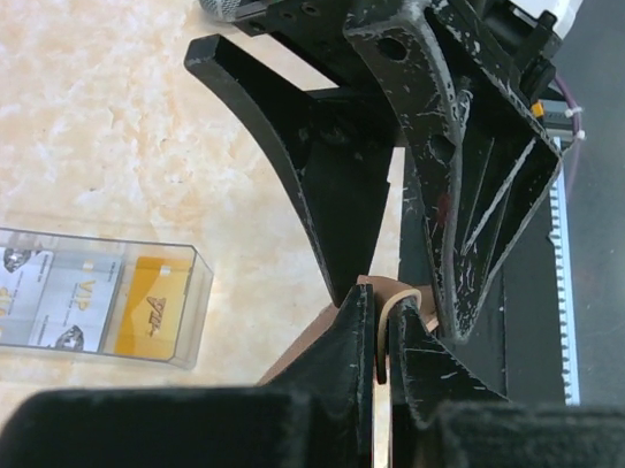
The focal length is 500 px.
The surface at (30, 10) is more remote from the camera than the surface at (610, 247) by 14.9cm.
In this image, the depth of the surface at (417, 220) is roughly 49.3cm.
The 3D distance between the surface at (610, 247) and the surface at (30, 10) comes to 68.2cm.
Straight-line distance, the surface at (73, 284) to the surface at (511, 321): 39.3cm.
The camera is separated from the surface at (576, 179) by 48.7cm.
